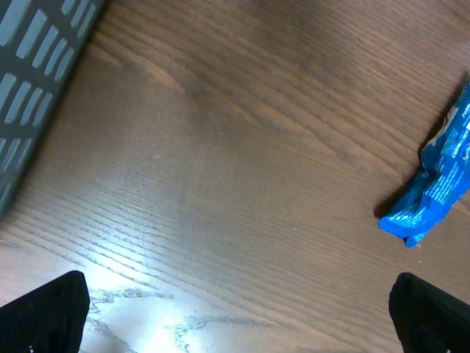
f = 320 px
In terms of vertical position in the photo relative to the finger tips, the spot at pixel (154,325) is further down.
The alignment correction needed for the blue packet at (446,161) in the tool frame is 19.9 centimetres right and 4.6 centimetres down.
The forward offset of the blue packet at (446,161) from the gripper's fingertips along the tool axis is 20.5 centimetres.
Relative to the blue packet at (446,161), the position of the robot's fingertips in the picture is lower.
